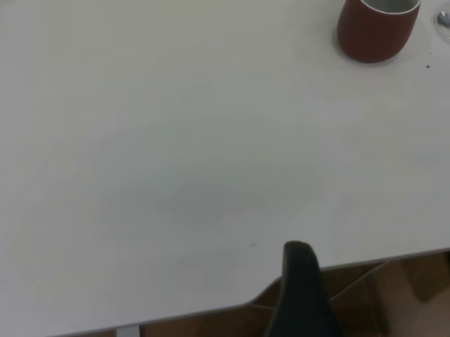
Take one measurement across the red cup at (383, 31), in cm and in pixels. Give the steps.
Physical size ≈ 9.1 cm
Opposite edges: (336, 31), (411, 31)
Size in the image = 411 − 336 = 75 px
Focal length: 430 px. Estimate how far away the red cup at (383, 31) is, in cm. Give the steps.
Depth = focal length × physical size ÷ size in the image = 430 × 9.1 ÷ 75 = 52.2 cm
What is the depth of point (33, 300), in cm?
43.5
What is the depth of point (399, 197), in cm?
49.1
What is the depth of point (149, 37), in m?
0.58
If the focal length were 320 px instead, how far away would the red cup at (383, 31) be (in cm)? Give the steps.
Depth = focal length × physical size ÷ size in the image = 320 × 9.1 ÷ 75 = 38.8 cm
